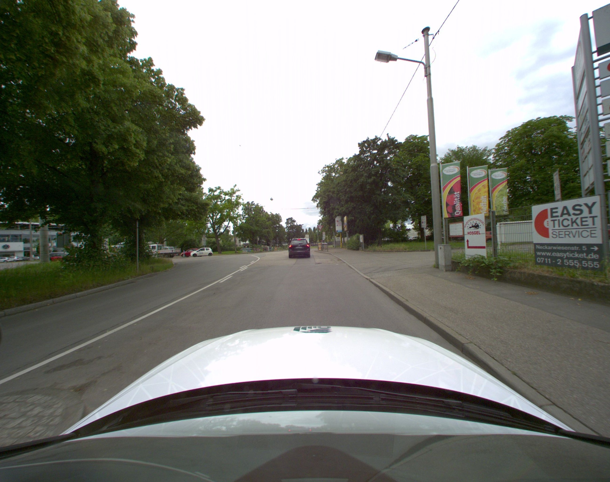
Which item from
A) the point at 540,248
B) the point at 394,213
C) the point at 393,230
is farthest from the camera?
the point at 393,230

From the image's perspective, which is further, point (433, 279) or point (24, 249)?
point (24, 249)

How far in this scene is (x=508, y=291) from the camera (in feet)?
16.2

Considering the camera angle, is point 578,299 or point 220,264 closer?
point 578,299

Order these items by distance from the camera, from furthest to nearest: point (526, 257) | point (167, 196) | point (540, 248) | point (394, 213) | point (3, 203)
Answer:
point (394, 213), point (167, 196), point (3, 203), point (526, 257), point (540, 248)

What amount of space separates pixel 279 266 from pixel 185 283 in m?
5.11

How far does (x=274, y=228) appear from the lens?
244ft

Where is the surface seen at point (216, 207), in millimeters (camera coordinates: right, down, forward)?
(-17539, -6048, 43024)

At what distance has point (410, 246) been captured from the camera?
2284cm

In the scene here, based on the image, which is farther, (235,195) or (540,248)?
(235,195)

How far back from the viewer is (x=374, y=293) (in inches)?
245

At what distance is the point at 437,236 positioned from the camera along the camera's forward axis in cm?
861

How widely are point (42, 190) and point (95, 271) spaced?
565cm

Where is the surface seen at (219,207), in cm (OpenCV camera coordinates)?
(-1686, -592, 4280)

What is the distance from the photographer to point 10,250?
74.9 m

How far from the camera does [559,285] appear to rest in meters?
4.45

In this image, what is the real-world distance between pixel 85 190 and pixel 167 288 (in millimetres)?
7813

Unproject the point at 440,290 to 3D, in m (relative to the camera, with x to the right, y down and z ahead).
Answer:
(3.20, 1.22, 5.56)

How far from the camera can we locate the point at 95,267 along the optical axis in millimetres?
10360

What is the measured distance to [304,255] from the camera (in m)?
18.8

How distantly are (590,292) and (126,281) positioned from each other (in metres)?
14.9

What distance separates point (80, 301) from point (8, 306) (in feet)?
4.56

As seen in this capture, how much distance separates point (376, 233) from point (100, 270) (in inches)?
922
